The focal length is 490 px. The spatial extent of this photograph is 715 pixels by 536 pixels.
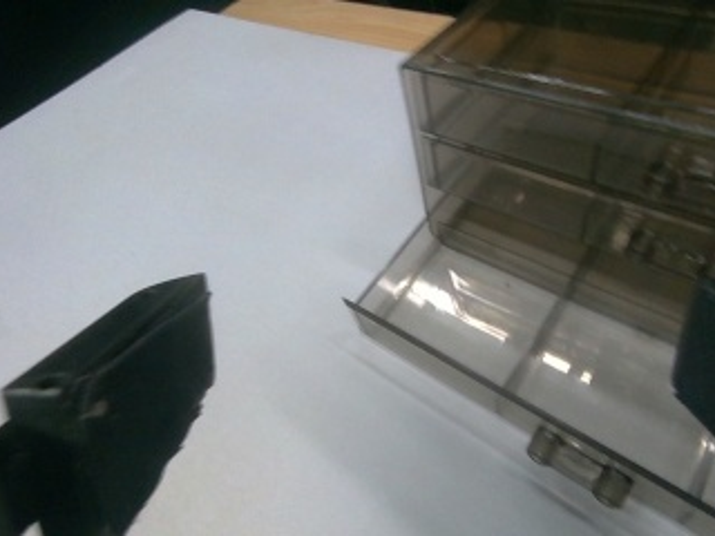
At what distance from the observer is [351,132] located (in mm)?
350

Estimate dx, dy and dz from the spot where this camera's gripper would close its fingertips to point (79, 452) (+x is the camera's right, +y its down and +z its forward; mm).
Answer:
(-49, 15, -54)

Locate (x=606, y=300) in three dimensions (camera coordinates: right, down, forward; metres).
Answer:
(0.116, 0.015, 0.217)

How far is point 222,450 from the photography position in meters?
0.224

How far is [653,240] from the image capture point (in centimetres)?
16.9

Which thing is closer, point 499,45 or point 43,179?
point 499,45

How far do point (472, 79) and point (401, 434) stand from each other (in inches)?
5.76

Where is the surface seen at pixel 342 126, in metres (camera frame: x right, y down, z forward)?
(-0.010, -0.104, 0.358)

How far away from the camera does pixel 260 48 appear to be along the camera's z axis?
468 mm

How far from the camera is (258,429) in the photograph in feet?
0.739

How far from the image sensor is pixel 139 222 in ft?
1.126

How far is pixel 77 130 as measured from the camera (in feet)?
1.472

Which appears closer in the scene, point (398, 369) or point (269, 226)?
point (398, 369)

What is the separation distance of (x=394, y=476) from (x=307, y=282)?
0.382 ft

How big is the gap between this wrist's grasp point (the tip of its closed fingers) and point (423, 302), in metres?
0.134

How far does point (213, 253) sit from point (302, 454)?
14.5 centimetres

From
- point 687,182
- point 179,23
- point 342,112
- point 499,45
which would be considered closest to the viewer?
point 687,182

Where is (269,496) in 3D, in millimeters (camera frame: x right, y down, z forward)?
(-36, 96, 205)

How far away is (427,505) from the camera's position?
0.187 meters

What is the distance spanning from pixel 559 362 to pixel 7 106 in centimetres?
60.5

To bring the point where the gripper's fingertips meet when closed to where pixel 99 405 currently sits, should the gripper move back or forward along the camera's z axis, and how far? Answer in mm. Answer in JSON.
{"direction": "back", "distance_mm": 52}

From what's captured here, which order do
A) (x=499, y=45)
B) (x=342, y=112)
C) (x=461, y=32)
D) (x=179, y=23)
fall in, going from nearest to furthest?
(x=461, y=32), (x=499, y=45), (x=342, y=112), (x=179, y=23)

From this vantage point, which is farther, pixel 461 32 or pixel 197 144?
pixel 197 144

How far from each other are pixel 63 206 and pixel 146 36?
27.1 centimetres

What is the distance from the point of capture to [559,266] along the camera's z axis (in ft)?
0.770

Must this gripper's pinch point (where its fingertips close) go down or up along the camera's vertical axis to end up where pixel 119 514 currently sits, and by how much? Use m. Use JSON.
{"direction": "down", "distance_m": 0.025}

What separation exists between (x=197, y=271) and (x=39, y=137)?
0.275 m
